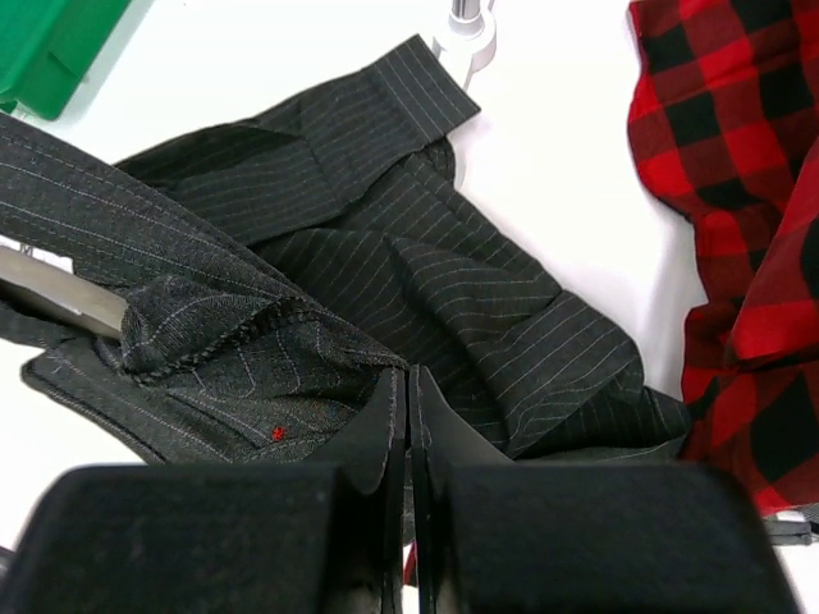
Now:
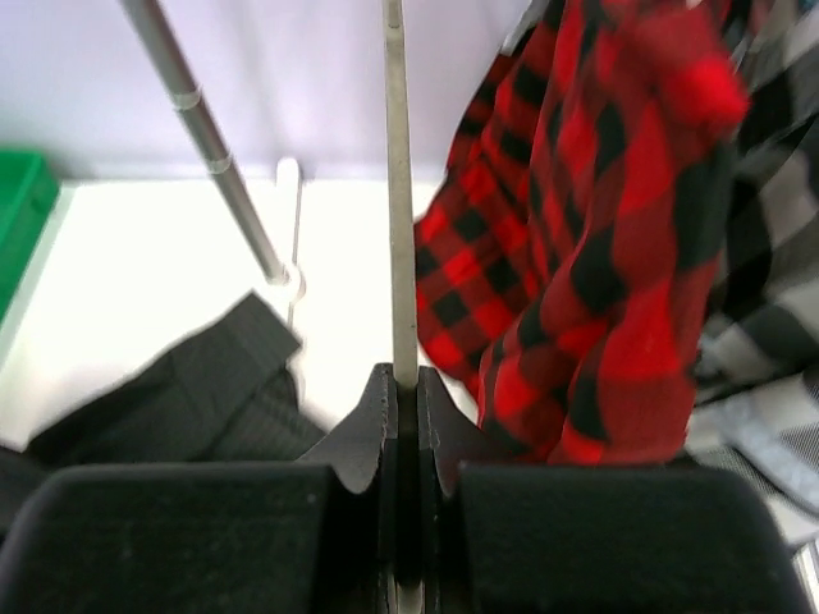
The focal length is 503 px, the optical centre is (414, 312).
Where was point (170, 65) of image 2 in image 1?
out of view
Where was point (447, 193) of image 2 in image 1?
out of view
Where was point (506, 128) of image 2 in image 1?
out of view
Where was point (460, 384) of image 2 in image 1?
[678, 221]
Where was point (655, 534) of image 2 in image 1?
on the gripper
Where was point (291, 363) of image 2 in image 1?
[451, 147]
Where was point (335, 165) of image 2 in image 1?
out of view
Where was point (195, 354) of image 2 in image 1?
[334, 103]
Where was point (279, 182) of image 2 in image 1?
out of view
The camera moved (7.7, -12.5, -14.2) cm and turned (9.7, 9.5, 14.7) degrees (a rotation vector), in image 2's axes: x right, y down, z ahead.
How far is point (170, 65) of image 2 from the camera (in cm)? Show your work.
In image 1: out of view, so can't triangulate
Depth: about 31.1 cm
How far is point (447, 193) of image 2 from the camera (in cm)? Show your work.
In image 1: out of view, so can't triangulate
Depth: about 64.0 cm
